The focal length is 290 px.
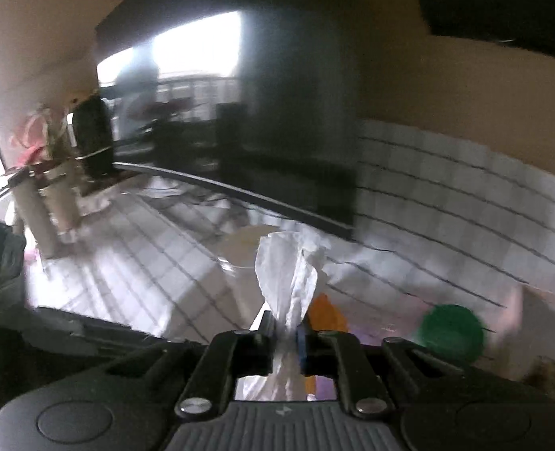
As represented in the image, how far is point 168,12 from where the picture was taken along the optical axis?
1.264 feet

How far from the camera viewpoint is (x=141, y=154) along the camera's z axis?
2.087 ft

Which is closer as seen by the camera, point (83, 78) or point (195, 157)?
point (195, 157)

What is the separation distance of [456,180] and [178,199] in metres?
0.51

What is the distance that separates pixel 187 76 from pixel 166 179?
300 millimetres

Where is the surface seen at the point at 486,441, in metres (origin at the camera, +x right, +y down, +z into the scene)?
(0.040, 0.040, 0.036)

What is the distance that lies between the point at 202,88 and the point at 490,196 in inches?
16.28

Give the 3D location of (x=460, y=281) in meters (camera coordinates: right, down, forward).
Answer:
(0.212, 0.061, 0.299)

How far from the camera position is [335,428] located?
0.05m

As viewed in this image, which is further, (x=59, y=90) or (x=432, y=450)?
(x=59, y=90)

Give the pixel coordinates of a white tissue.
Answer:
(289,269)

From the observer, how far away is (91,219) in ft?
2.07

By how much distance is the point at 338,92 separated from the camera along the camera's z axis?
0.846ft

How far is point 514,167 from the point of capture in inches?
10.42

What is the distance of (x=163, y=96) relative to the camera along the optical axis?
48.1 centimetres

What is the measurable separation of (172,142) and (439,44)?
1.494ft

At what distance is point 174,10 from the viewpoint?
1.228 feet

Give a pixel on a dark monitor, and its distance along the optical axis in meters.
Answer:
[263,138], 0.351 meters

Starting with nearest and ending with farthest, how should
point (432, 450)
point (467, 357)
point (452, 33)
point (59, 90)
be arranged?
1. point (432, 450)
2. point (467, 357)
3. point (452, 33)
4. point (59, 90)
